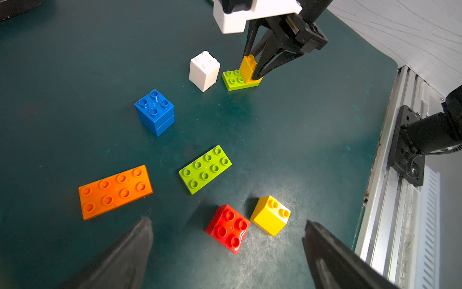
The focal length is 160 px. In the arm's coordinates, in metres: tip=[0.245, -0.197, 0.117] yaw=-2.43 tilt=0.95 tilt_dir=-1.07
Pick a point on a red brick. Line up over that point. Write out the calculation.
Red brick: at (228, 231)
Going straight down, the gripper lands at: (207, 228)
Offset right in the picture ≈ 0.019 m
Offset up in the picture ≈ -0.003 m
Picture right, in the arm's axes = (cos(yaw), sin(yaw)) = (cos(-2.43), sin(-2.43)) = (-0.757, -0.653)
Picture up, in the arm's axes = (-sin(yaw), cos(yaw)) = (0.653, -0.757)
Move = offset right × picture right + offset up × picture up = 0.019 × (-0.757, -0.653) + (-0.003) × (0.653, -0.757) = (-0.016, -0.010) m
New position = tip + move = (0.245, -0.197) + (-0.016, -0.010) = (0.229, -0.207) m
Distance to move = √((-0.016)² + (-0.010)²) = 0.019 m
Lined up to begin with (within 0.02 m)? 0.019 < 0.02, so yes
